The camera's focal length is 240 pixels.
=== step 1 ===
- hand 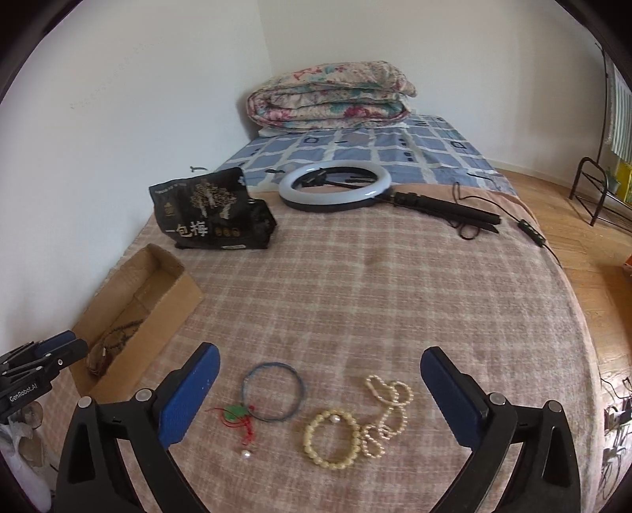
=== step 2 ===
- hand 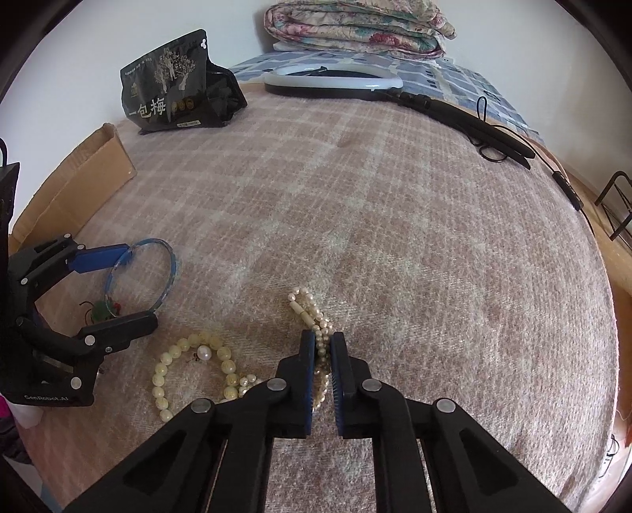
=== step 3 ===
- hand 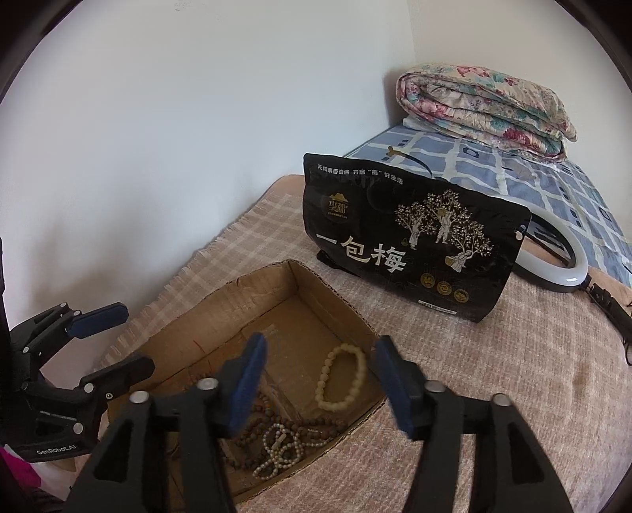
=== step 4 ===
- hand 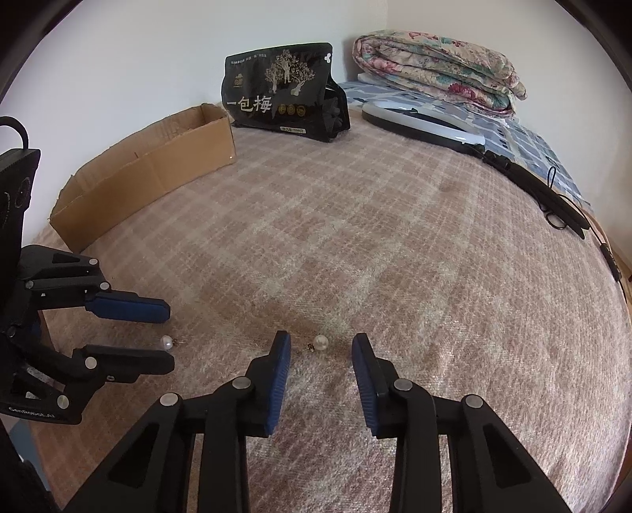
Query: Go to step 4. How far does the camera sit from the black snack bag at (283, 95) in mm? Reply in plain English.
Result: About 285 mm.
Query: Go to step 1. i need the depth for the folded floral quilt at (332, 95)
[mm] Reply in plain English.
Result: Looks like 830 mm.
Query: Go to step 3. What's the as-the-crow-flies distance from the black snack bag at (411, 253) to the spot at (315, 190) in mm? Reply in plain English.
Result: Straight line: 125 mm.
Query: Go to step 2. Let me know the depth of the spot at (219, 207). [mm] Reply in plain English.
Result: About 176 mm from the camera.
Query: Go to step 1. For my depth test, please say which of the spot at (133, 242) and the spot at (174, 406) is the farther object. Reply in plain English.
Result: The spot at (133, 242) is the more distant one.
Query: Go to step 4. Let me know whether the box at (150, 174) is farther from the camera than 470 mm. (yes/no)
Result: No.
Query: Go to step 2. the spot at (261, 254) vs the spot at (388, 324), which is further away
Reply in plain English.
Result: The spot at (261, 254) is farther.
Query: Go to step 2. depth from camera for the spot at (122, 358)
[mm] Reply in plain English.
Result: The depth is 116 mm.
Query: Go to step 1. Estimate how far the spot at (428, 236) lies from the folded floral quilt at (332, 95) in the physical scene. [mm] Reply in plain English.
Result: Close to 850 mm.
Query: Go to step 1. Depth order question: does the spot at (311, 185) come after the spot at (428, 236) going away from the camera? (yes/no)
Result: Yes.
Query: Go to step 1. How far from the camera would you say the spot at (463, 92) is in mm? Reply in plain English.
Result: It's roughly 949 mm from the lens.
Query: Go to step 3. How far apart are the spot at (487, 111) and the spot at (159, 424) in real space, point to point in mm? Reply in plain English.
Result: My estimate is 1053 mm.
